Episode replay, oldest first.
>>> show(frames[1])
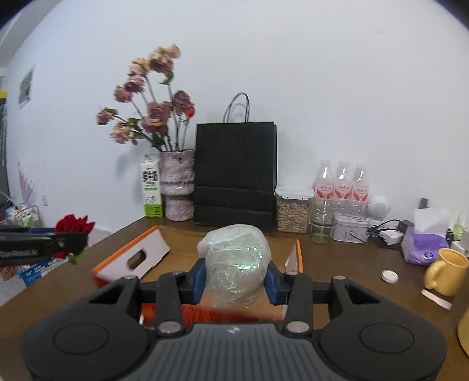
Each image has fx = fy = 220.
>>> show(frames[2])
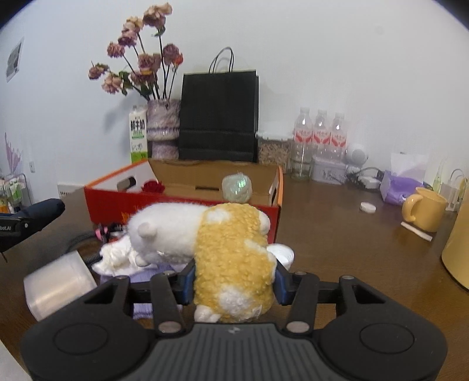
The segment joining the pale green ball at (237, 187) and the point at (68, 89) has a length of 1195 millimetres.
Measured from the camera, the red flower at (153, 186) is 444 millimetres away.
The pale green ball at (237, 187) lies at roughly 412 millimetres from the camera.
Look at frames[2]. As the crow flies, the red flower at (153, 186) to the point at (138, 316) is 317 millimetres.
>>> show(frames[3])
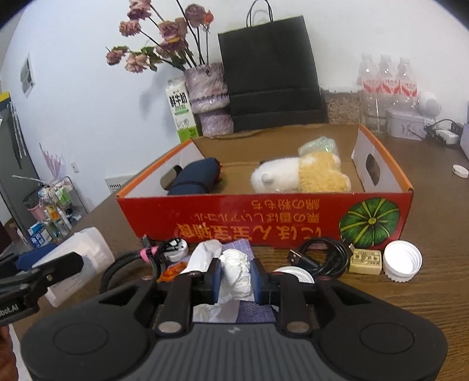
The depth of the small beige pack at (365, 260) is 169 millimetres.
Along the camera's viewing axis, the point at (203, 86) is 560 millimetres out.
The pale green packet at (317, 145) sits 297 millimetres from the camera.
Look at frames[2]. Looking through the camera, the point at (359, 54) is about 531 millimetres away.
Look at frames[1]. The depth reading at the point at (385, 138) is 575 millimetres.
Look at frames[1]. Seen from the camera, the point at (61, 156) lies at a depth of 1016 millimetres.
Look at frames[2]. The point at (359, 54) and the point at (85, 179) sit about 1420 millimetres from each other.
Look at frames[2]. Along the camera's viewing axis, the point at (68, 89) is 799 millimetres out.
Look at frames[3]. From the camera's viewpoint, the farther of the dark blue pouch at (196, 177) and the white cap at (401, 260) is the dark blue pouch.
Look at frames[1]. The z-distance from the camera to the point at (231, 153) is 638 millimetres.
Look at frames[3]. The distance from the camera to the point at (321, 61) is 493 millimetres.
